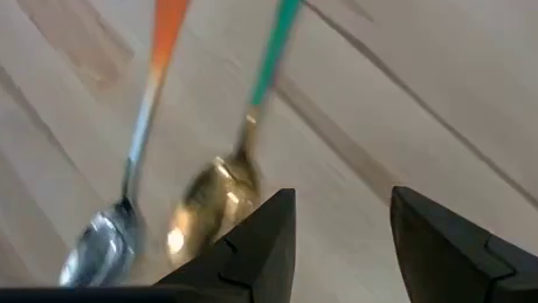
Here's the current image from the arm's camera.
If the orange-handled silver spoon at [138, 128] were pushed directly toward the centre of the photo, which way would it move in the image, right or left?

Right

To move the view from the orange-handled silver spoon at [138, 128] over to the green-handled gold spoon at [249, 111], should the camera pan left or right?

Right

